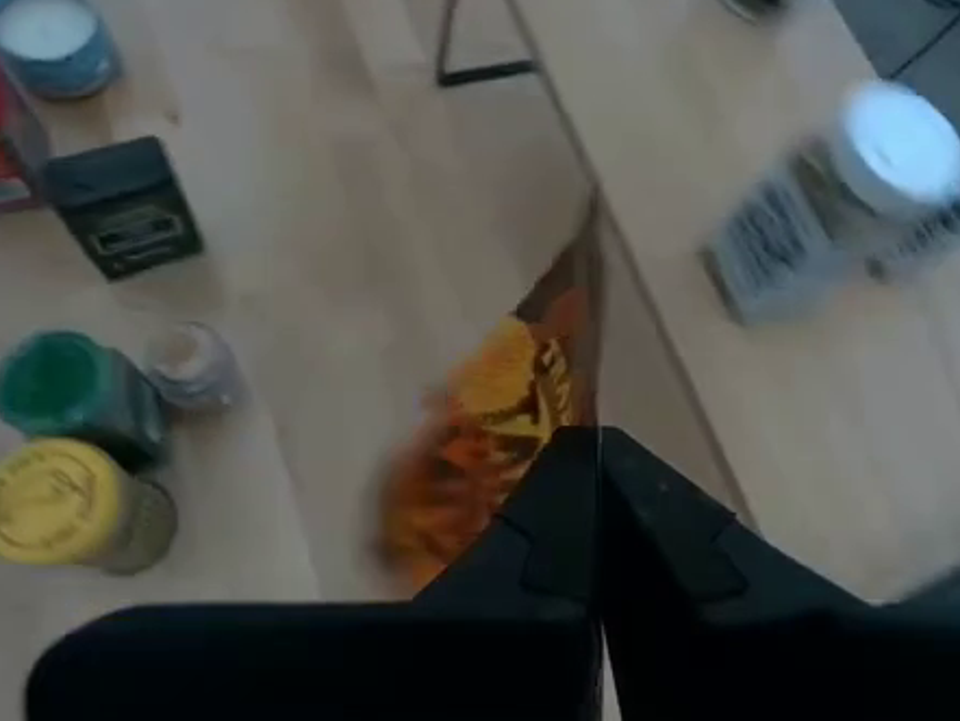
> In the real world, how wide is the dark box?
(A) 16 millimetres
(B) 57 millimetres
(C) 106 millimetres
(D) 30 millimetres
B
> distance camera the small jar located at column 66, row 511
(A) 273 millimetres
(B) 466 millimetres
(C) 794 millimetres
A
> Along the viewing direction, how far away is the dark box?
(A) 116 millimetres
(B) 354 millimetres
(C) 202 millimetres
B
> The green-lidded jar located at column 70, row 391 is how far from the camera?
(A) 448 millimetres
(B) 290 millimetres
B
